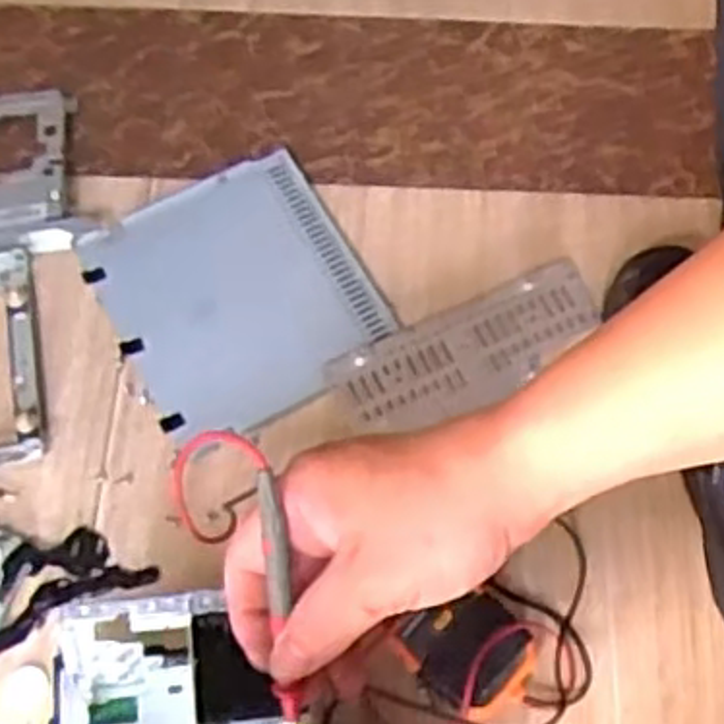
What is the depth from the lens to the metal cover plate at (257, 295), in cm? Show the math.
Opposite edges: (131, 365), (355, 250)
Actual size across the view ≈ 16.3 cm
Apparent size = √((355 − 131)² + (365 − 250)²) = 252 px
Focal length ≈ 1120 px
Depth = focal length × actual size / apparent size = 1120 × 16.3 / 252 = 72.4 cm
